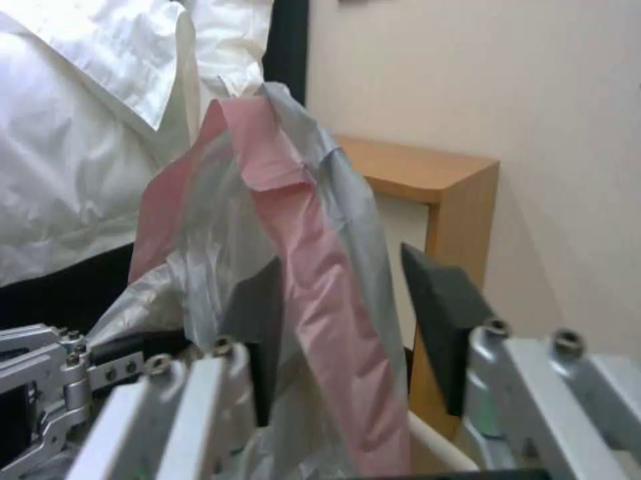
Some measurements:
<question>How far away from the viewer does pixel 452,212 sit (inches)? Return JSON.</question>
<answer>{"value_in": 15.9}</answer>
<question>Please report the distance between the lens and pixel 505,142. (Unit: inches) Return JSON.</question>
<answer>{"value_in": 23.4}</answer>
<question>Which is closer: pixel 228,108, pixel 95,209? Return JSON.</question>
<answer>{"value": "pixel 228,108"}</answer>
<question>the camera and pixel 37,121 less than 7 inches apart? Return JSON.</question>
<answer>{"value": false}</answer>
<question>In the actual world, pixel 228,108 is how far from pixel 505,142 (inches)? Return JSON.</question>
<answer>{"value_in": 24.1}</answer>
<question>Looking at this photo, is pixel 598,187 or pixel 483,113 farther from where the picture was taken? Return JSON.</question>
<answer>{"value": "pixel 483,113"}</answer>
